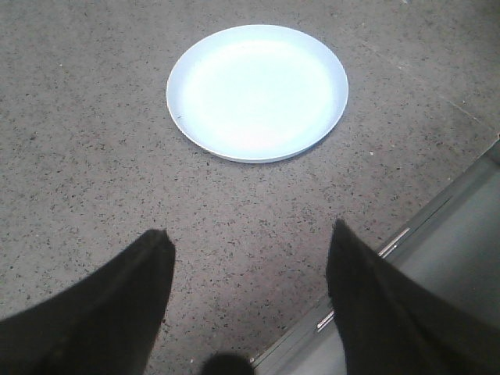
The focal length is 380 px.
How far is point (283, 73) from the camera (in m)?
0.418
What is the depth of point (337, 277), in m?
0.114
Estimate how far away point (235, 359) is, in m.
0.117
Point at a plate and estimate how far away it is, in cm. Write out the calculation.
Pixel: (258, 91)
Endpoints: (166, 94), (347, 94)
Span in pixels = 347 - 166 = 181 px
Physical span ≈ 18.2 cm
Depth = focal length * physical span / span in pixels = 380 * 18.2 / 181 = 38.2 cm
